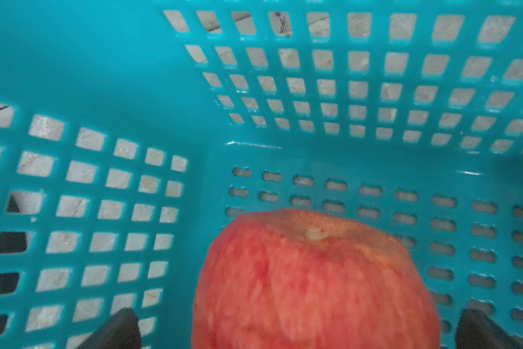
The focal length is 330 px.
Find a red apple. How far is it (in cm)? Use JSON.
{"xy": [314, 308], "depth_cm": 7.5}
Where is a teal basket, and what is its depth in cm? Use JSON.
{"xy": [71, 2], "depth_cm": 9.1}
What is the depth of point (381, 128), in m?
0.134
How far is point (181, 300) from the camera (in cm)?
14.9
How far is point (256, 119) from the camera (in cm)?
14.3
